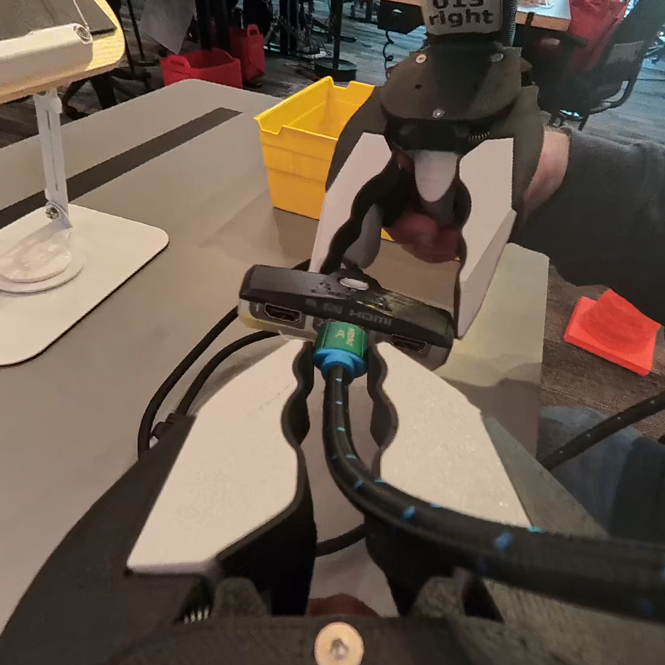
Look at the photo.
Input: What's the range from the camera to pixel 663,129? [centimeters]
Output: Approx. 340.5 cm
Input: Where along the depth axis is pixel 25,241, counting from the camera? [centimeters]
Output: Approx. 42.6 cm
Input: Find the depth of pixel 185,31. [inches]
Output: Approx. 126.0 in
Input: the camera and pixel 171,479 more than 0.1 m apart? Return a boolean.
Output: False
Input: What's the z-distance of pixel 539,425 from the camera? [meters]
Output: Approx. 0.357 m
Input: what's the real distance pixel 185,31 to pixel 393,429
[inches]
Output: Approx. 155.8 in
